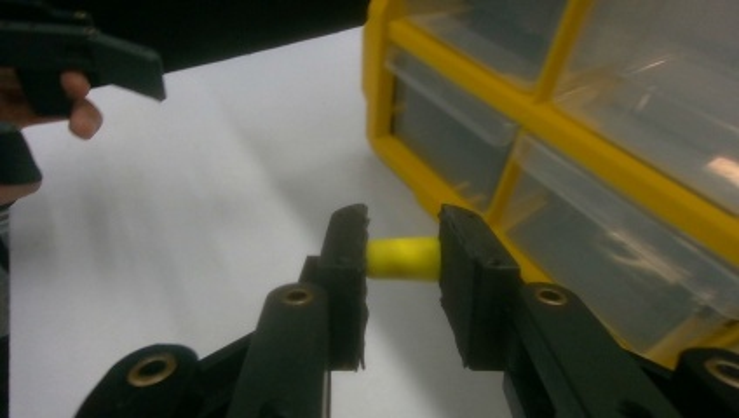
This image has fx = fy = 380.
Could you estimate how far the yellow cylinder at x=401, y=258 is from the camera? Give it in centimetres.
8.8 cm

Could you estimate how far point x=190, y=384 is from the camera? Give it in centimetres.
5.5 cm

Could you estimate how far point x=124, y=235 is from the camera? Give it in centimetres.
27.4 cm

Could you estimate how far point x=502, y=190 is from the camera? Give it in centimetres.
23.2 cm

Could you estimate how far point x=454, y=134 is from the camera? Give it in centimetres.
26.0 cm

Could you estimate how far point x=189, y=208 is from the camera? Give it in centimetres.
29.4 cm

